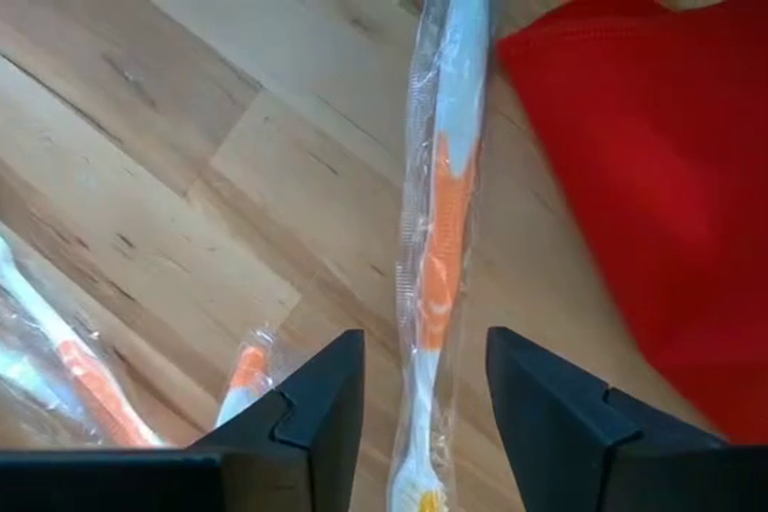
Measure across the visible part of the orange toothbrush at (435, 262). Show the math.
True size ≈ 1.9 cm
Edges: (398, 260), (463, 265)
Apparent size = sqrt((463 - 398)^2 + (265 - 260)^2) = 65 px
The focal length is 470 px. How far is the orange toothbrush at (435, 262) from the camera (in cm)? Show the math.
Depth = focal length * true size / apparent size = 470 * 1.9 / 65 = 13.7 cm
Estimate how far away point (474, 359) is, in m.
0.139
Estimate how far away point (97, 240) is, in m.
0.152
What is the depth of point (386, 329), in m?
0.142
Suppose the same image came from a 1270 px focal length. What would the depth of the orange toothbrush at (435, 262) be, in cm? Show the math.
Depth = focal length * true size / apparent size = 1270 * 1.9 / 65 = 37.1 cm
